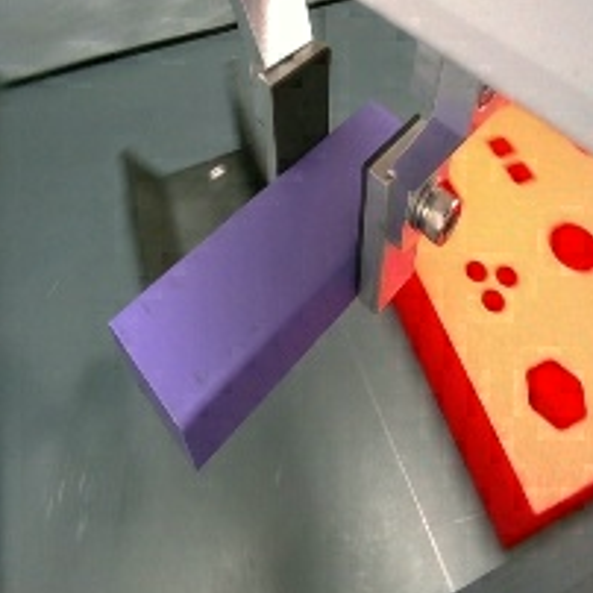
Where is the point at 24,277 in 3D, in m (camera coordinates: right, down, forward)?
(-0.219, -0.011, 0.379)

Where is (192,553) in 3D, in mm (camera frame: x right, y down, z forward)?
(-62, 116, 272)

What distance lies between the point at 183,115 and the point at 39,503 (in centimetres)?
30.2

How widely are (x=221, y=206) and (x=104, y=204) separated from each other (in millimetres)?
108

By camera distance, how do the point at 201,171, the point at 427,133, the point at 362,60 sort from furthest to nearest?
the point at 362,60 → the point at 201,171 → the point at 427,133

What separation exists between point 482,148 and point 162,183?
10.67 inches

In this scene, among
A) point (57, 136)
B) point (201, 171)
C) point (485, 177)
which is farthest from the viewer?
point (57, 136)

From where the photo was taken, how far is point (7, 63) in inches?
19.58

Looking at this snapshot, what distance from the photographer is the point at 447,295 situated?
0.963 ft

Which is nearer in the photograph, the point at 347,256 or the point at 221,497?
the point at 347,256

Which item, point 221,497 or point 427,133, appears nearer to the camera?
point 427,133

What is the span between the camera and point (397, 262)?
14.4 cm

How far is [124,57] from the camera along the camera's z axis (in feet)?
1.724

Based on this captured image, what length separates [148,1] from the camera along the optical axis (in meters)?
0.521

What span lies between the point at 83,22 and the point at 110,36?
0.028 metres

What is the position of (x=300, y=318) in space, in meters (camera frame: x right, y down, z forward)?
(0.001, 0.005, 0.132)

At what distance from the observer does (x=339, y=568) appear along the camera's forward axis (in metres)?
0.264

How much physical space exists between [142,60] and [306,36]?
0.435 metres

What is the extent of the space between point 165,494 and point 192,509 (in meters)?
0.019

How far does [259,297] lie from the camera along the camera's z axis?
0.425 ft

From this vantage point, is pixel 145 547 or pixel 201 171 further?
pixel 201 171

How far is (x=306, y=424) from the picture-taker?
0.309 metres

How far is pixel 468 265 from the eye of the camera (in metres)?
0.305
